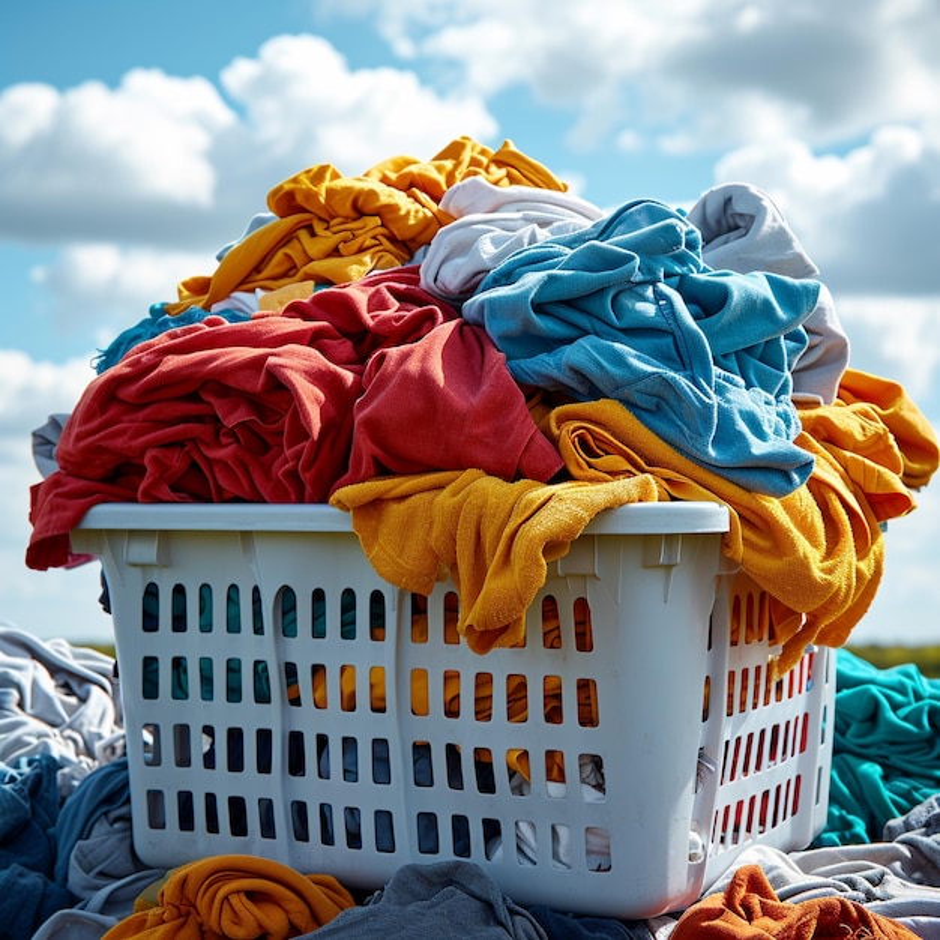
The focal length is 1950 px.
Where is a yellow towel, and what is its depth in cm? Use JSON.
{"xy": [353, 221], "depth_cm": 208.3}
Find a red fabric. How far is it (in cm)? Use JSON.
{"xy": [287, 407], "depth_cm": 173.2}
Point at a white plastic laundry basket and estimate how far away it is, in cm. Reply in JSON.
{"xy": [457, 726], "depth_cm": 166.4}
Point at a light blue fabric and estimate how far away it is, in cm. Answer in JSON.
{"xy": [661, 338], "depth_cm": 167.7}
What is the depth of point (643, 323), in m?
1.677
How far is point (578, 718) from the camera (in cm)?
164.2
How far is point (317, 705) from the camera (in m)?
1.721
